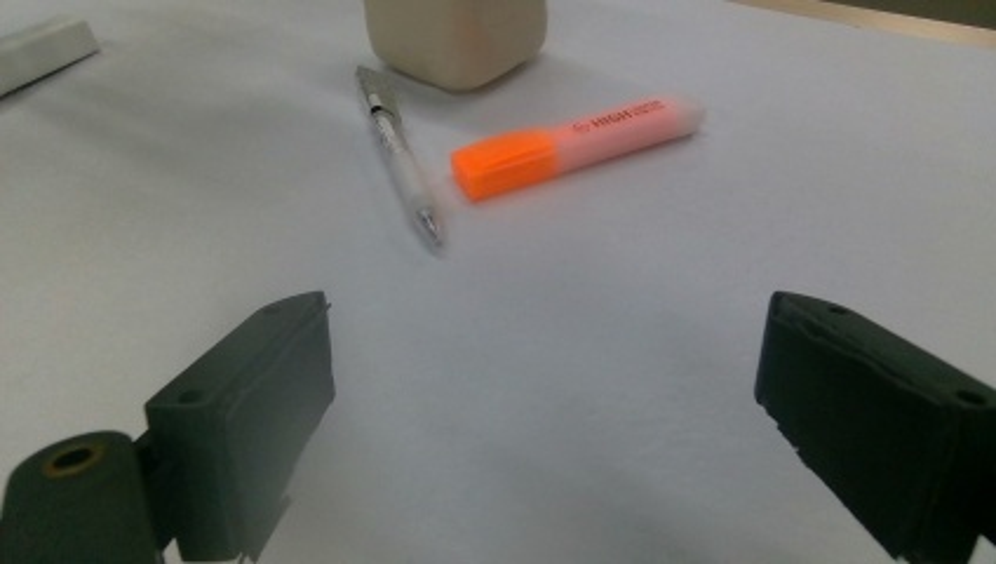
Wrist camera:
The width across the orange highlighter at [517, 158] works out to 2.1 cm.
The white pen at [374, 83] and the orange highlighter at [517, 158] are 10.4 cm apart.
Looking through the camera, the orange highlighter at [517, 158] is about 20.8 cm away.
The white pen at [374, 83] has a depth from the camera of 26.3 cm.
